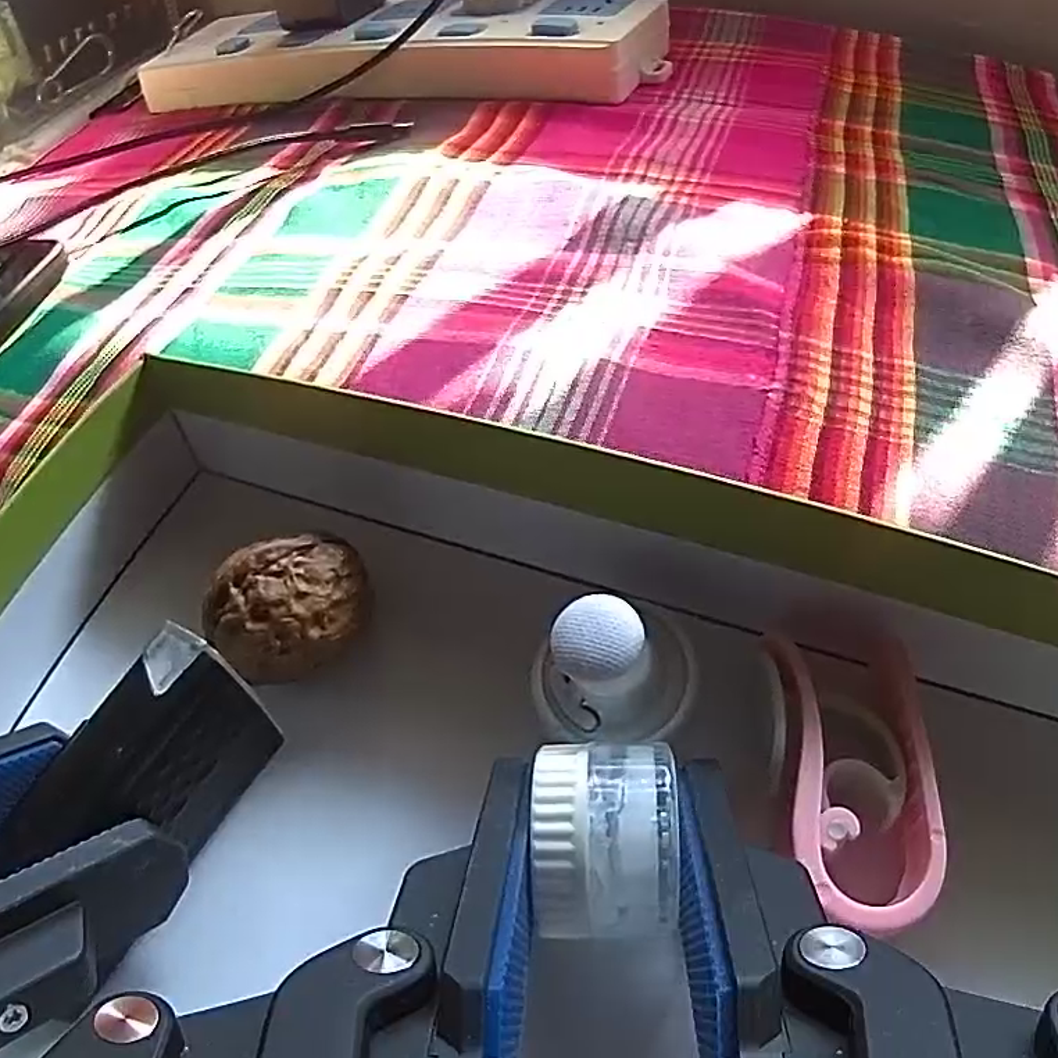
Were the pink plastic loop clip at (865, 807) swapped with the white ribbed cap at (603, 842), would the pink plastic loop clip at (865, 807) move toward the right side of the frame?
[a] no [b] yes
a
Drawing a vertical line through the white ribbed cap at (603, 842), how many of the pink plastic loop clip at (865, 807) and the white ribbed cap at (603, 842) lie strictly to its left in the picture: one or none?
[a] one [b] none
b
